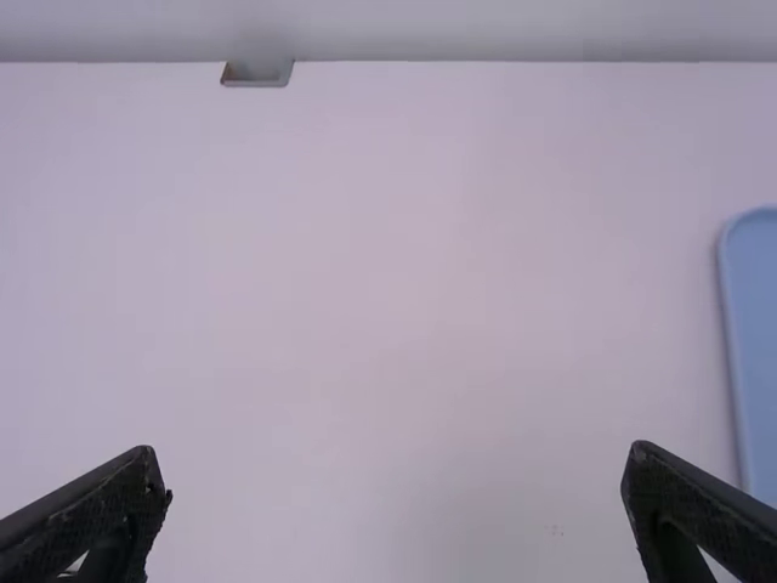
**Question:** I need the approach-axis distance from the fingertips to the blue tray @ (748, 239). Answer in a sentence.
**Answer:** The gripper's remaining advance to be level with the blue tray @ (748, 239) is 220 millimeters.

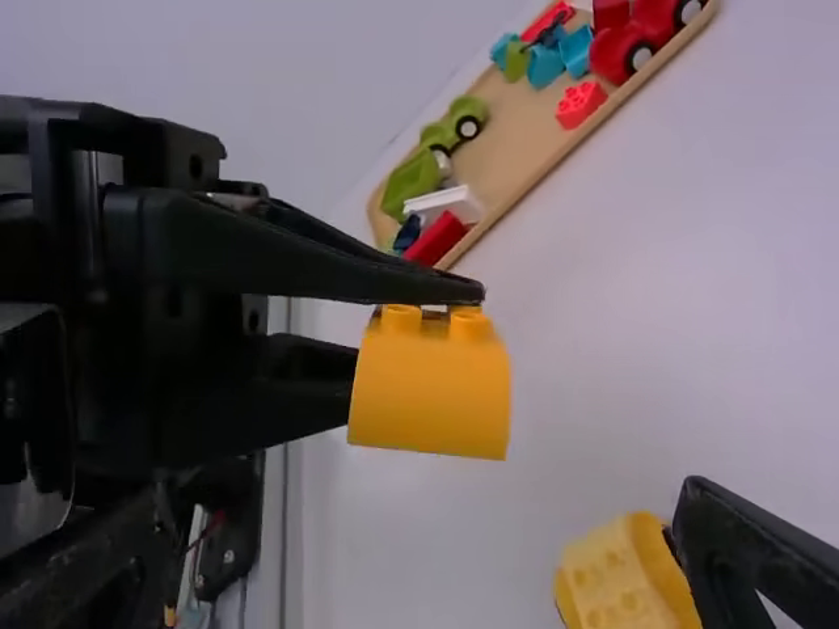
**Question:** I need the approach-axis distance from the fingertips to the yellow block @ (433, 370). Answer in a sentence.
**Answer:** The gripper's remaining advance to be level with the yellow block @ (433, 370) is 24 millimeters.

